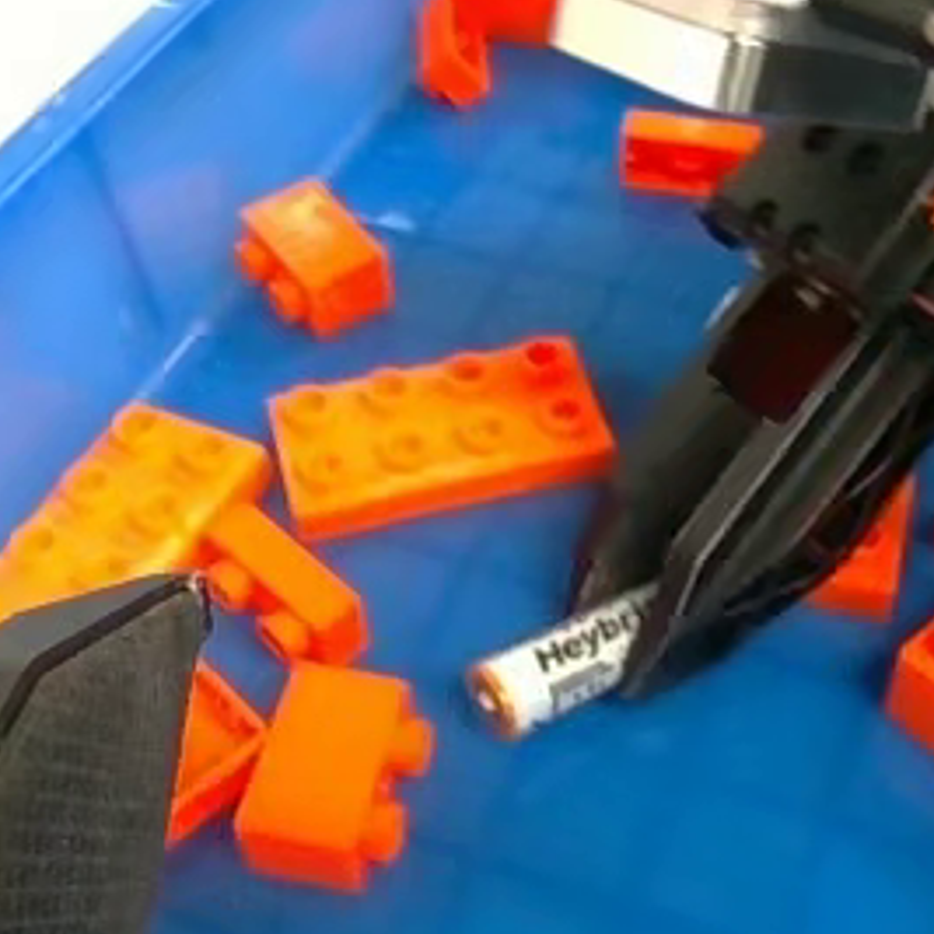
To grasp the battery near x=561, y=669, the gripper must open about 1.4 centimeters.
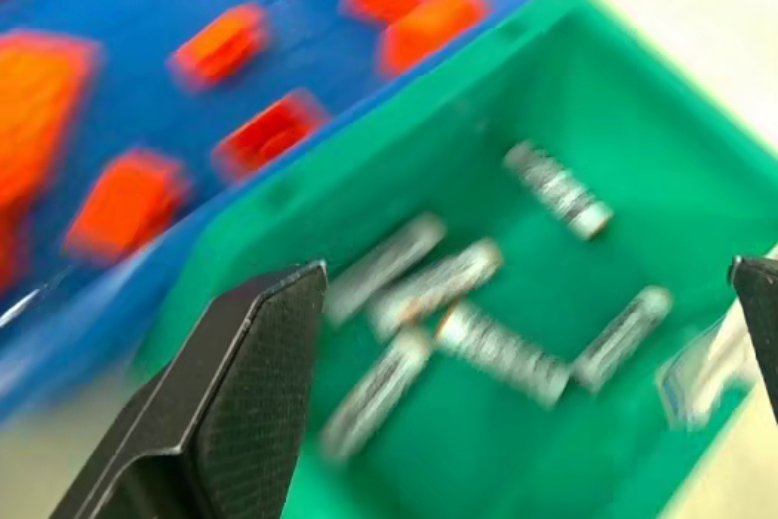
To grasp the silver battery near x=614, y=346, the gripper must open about 1.5 centimeters.
